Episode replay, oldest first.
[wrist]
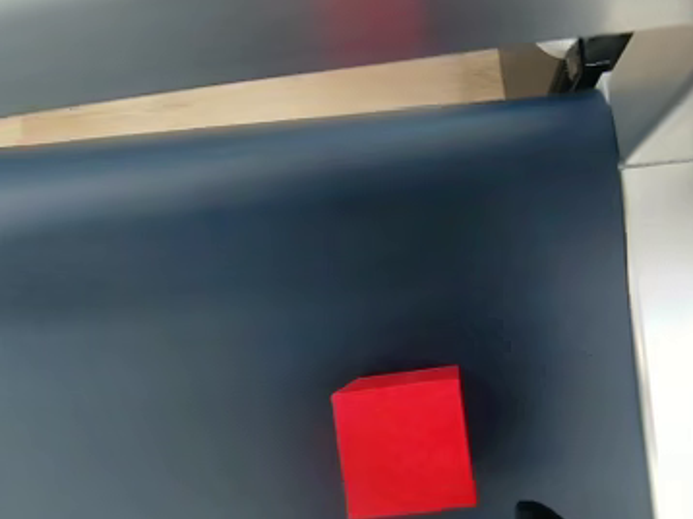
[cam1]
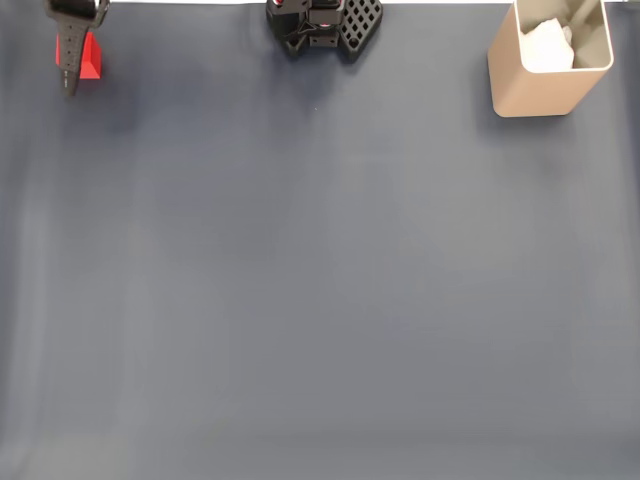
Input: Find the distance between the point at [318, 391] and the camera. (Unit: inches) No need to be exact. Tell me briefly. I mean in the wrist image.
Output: 6 in from the camera.
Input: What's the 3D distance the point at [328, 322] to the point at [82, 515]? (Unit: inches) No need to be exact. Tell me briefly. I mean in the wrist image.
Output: Roughly 4 in in a straight line.
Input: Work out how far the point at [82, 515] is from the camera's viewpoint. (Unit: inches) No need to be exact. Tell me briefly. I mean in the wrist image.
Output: The camera is 7 in from the point at [82, 515].
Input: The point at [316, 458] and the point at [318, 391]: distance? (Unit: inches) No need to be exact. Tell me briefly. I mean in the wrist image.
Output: Somewhere around 1 in.
